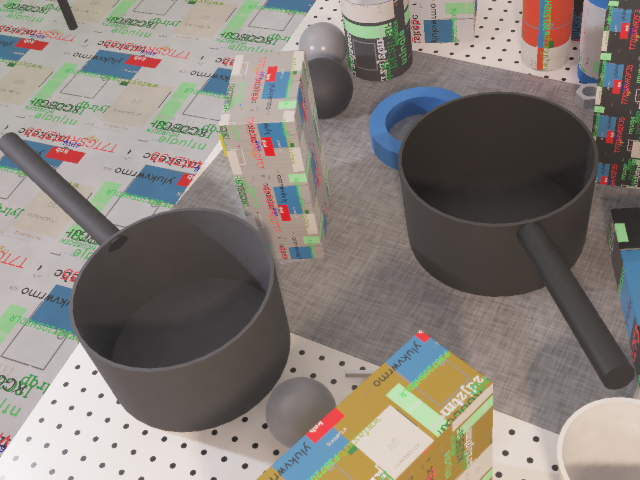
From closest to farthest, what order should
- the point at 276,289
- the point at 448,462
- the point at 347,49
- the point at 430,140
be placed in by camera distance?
1. the point at 448,462
2. the point at 276,289
3. the point at 430,140
4. the point at 347,49

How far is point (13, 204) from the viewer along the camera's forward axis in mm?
2139

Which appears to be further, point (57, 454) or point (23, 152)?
point (23, 152)

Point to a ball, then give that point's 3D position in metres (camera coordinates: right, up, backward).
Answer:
(330, 87), at (0.011, 0.160, -0.918)

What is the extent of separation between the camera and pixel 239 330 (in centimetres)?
78.2

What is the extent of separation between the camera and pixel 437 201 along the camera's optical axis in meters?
0.853

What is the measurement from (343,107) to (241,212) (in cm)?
16.4

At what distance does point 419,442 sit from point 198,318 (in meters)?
0.337

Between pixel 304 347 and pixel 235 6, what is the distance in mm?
2002

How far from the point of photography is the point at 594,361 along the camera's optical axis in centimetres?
58.1

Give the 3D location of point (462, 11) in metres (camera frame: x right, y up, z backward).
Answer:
(0.162, 0.260, -0.993)

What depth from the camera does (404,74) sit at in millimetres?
1000

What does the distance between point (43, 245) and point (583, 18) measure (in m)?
1.473

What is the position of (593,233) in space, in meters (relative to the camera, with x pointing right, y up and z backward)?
(0.252, 0.006, -0.804)

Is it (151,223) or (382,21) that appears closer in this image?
(151,223)

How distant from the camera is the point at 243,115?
0.717 metres

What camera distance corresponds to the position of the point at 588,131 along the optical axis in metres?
0.758

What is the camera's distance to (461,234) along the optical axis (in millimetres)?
720
